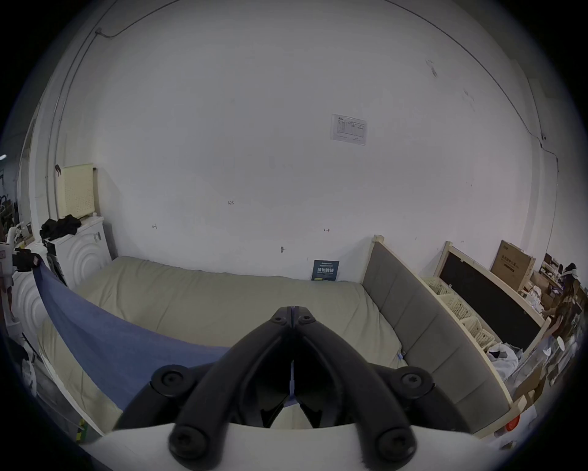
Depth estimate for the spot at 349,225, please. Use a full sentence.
From the lens, the spot at 349,225 is about 109.5 cm away.
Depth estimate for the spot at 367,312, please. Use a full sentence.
From the lens, the spot at 367,312 is about 81.9 cm away.
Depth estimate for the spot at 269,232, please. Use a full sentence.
From the lens, the spot at 269,232 is about 109.4 cm away.
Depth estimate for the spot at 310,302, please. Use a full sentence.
From the lens, the spot at 310,302 is about 92.1 cm away.
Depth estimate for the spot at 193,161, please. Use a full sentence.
From the lens, the spot at 193,161 is about 91.7 cm away.
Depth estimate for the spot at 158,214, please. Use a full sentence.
From the lens, the spot at 158,214 is about 101.4 cm away.
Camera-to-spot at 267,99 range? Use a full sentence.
Along the camera's viewing axis, the spot at 267,99 is 81.1 cm out.
